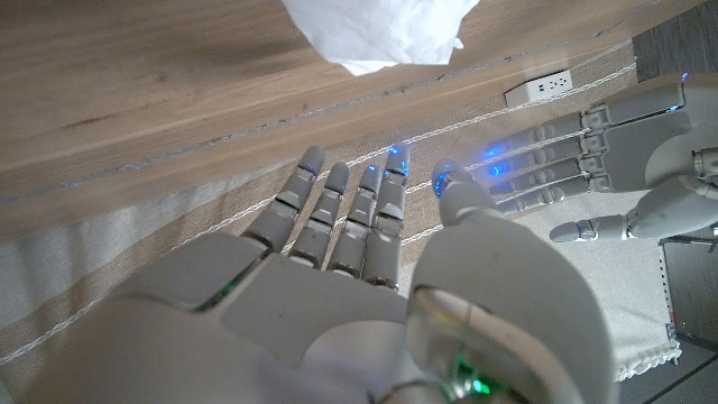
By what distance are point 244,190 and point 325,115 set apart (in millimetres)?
315

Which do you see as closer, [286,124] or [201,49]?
[201,49]

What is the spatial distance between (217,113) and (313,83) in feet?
0.320

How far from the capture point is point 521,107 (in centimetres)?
63.4

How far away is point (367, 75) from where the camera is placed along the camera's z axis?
0.888 ft

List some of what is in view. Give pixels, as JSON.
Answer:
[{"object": "tissue paper", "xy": [376, 27]}]

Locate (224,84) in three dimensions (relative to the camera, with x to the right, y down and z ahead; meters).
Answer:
(-0.108, -0.091, 0.196)

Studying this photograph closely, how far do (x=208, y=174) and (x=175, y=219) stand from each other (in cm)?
13.7

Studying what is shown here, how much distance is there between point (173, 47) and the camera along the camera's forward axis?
0.458 ft

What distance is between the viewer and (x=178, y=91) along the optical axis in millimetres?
185

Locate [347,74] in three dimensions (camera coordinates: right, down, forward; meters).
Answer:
(-0.016, -0.127, 0.253)

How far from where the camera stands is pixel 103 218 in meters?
0.539

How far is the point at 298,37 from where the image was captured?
0.551ft

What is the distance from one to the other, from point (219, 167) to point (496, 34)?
0.485 m

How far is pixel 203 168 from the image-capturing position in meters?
0.455

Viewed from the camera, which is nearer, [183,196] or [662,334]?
[183,196]

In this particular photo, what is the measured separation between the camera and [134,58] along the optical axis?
13.8cm

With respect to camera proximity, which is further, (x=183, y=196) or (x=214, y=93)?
(x=183, y=196)
